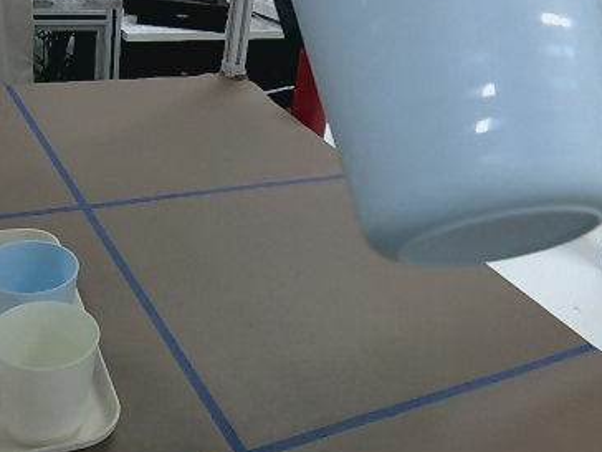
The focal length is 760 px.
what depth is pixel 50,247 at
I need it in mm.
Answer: Roughly 630 millimetres from the viewpoint.
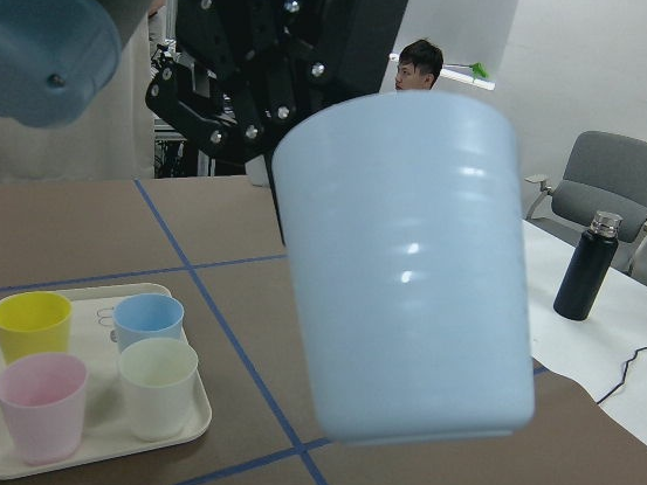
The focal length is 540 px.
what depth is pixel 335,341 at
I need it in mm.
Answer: Roughly 154 millimetres from the viewpoint.
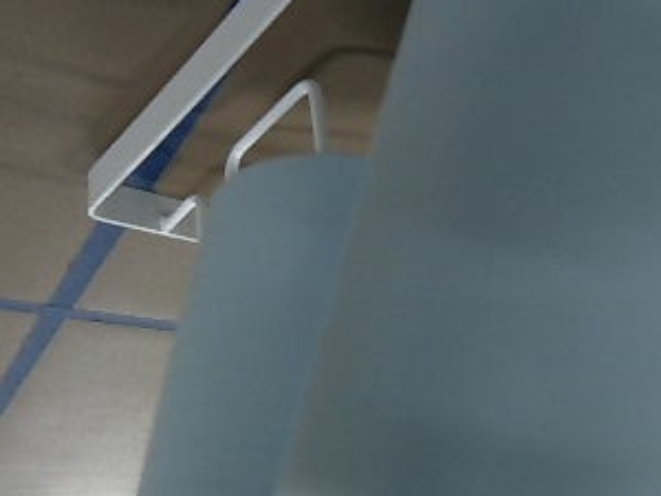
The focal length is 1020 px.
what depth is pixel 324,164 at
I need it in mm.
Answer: Roughly 178 millimetres from the viewpoint.
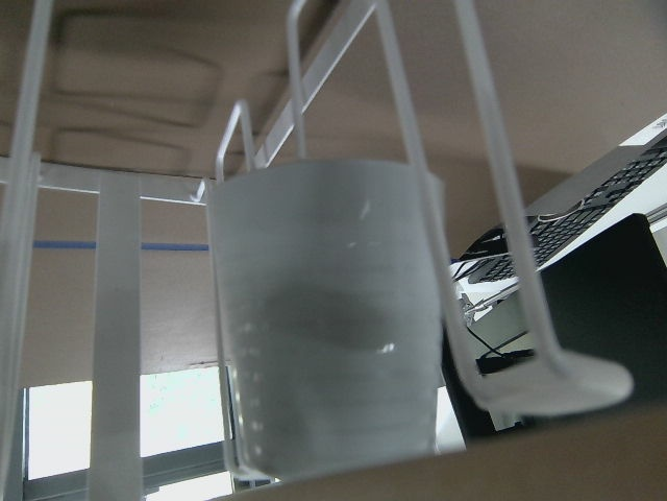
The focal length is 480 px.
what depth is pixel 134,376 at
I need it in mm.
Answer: Roughly 207 millimetres from the viewpoint.
